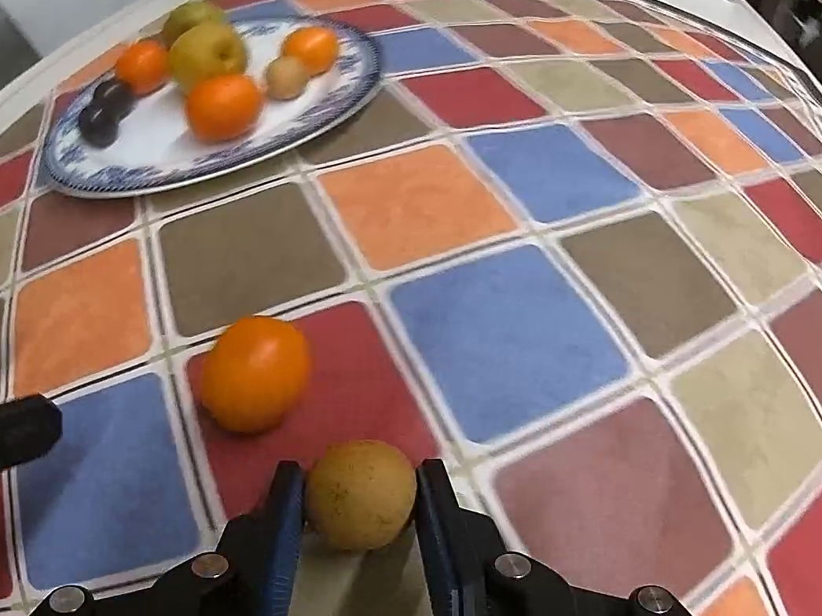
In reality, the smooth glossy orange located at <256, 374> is 4 centimetres wide.
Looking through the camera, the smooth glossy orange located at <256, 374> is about 13 centimetres away.
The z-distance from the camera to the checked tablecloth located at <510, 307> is 17 centimetres.
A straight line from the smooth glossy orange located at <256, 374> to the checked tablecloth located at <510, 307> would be 9 centimetres long.
